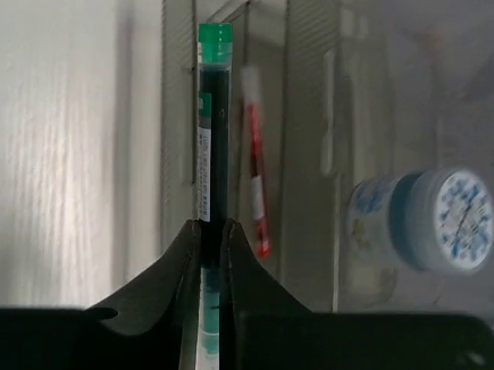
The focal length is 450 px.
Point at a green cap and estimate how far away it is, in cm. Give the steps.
Position in the image: (214, 35)
Opposite edges: (215, 23), (215, 62)
Size in the image = 62 − 23 = 39 px
Physical size ≈ 1.0 cm
Depth = focal length × physical size / size in the image = 450 × 1.0 / 39 = 11.5 cm
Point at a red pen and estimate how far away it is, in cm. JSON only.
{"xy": [251, 77], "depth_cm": 38.2}
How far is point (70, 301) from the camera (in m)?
0.314
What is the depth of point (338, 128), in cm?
26.8
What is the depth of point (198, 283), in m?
0.113
